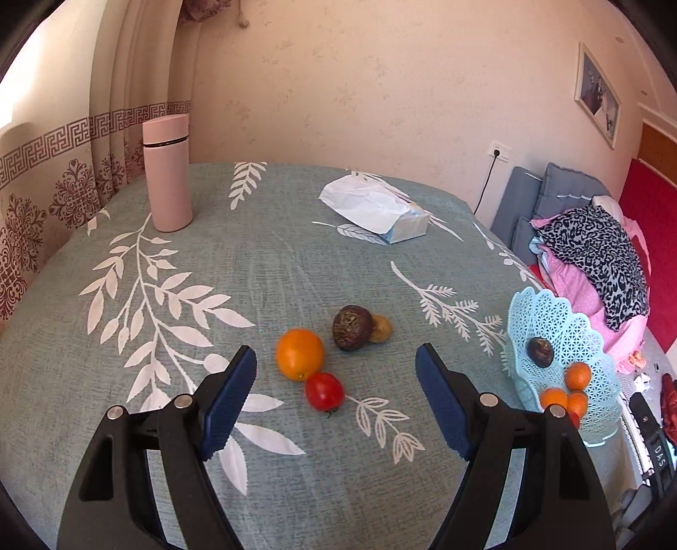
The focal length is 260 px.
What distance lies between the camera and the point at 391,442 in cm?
16.5

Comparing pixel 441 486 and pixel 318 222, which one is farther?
pixel 318 222

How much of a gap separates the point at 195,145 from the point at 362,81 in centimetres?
73.6

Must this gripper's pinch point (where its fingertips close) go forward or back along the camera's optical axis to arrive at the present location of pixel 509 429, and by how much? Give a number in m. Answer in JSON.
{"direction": "back", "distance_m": 0.078}

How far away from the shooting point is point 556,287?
1.029m

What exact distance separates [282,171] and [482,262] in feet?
1.330

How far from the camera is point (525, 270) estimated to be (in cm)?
39.9

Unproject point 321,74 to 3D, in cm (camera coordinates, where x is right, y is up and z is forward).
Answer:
(-5.3, 80.7, 79.4)

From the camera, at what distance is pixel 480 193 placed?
4.245ft

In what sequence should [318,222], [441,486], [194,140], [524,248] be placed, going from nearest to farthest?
[441,486] → [318,222] → [194,140] → [524,248]

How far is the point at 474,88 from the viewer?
0.887 meters

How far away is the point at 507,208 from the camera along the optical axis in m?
1.313

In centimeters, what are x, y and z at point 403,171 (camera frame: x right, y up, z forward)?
(32.4, 51.5, 113.7)

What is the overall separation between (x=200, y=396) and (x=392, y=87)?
3.948 ft

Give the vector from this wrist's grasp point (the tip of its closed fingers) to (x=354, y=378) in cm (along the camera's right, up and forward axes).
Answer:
(1.6, -4.8, 7.6)

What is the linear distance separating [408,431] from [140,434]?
0.601 ft

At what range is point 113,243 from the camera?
254 mm

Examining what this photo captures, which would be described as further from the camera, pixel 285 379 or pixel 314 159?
pixel 314 159

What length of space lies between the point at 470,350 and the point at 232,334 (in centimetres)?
24.1

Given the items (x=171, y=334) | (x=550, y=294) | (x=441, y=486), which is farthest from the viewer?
(x=550, y=294)

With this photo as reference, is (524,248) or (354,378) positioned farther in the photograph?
(524,248)

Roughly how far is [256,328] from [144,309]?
0.395ft

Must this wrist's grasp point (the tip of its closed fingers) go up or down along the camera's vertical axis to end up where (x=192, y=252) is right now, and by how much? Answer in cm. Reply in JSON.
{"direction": "up", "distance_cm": 6.7}

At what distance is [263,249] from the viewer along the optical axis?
0.310 meters

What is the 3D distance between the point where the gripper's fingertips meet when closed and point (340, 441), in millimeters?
88

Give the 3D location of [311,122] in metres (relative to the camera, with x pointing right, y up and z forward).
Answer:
(-0.096, 0.636, 0.921)

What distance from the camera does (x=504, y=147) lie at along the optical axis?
112.2 centimetres
